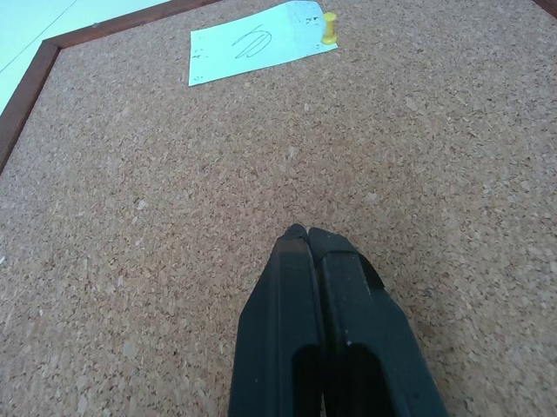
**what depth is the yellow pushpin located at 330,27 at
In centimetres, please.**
16.4

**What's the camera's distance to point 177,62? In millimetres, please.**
185

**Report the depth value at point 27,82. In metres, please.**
0.208

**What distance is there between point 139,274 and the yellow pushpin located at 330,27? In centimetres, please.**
14.1

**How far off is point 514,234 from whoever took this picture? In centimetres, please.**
9.4

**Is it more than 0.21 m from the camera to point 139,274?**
no

